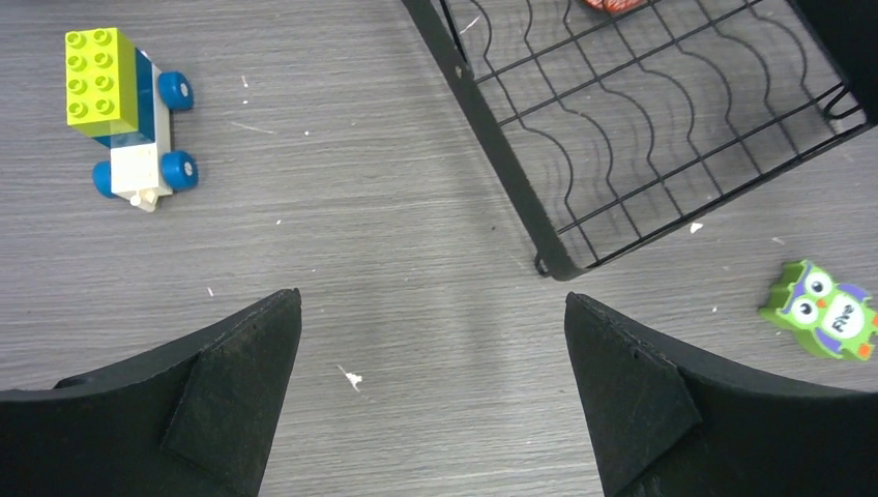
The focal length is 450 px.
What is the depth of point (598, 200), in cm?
34.3
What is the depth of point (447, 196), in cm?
34.0
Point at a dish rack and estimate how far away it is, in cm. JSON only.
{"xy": [644, 109], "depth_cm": 35.6}
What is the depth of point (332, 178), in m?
0.340
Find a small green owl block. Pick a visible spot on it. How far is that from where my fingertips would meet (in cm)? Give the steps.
Where the fingertips would meet: pixel (431, 305), depth ≈ 14.9 cm
Small green owl block: pixel (815, 305), depth ≈ 31.4 cm
Ahead = object depth - fingertip depth = 31.4 - 14.9 = 16.5 cm
Right of the fingertips ≈ 27.0 cm
Down from the fingertips ≈ 2.1 cm
Total distance = √(ahead² + right² + down²) = √(16.5² + 27.0² + 2.1²) = 31.7 cm
